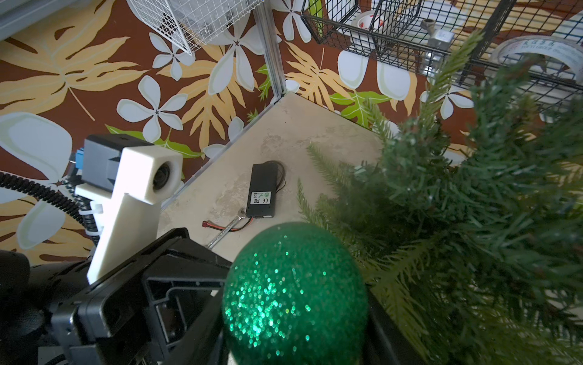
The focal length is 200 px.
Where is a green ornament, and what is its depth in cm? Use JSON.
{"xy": [296, 303], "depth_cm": 6.2}
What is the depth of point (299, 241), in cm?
7.2
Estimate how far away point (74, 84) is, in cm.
36.4
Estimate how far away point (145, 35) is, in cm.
40.7
